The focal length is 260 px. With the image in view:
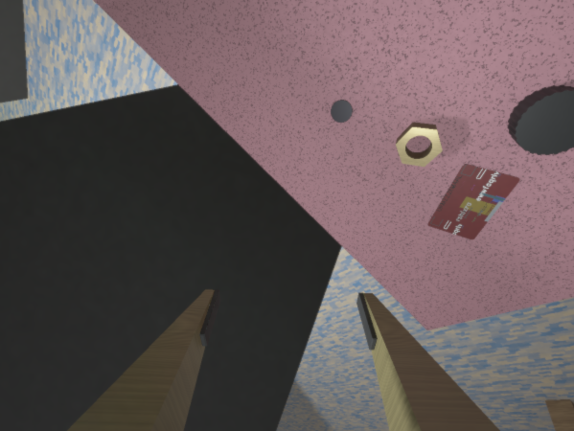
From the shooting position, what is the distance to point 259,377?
1.859ft

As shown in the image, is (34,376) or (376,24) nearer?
(376,24)

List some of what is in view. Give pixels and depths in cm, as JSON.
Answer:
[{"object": "cap", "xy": [552, 120], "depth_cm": 21.5}, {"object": "coin", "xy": [341, 111], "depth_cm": 29.5}, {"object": "nut", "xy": [422, 155], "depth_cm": 27.8}, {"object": "card", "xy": [471, 200], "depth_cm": 29.4}]

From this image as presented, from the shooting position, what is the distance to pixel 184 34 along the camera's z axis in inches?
12.54

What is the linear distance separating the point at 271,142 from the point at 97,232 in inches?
16.40

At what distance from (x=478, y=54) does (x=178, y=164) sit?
26.97 inches

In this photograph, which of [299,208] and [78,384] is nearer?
[78,384]

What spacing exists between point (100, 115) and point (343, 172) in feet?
2.168

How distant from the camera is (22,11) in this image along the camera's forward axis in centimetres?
127.9

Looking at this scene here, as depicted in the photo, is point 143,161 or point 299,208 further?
point 299,208

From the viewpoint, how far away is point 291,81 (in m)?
0.301

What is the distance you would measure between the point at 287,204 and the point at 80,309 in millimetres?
632

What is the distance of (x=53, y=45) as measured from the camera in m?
1.328

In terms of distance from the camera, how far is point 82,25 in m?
1.197

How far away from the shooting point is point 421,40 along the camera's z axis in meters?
0.239

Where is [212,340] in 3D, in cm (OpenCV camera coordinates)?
(-15.7, 26.2, 54.7)

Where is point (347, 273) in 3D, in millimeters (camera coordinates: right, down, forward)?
(319, 307, 1388)

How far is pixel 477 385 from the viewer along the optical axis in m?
1.461
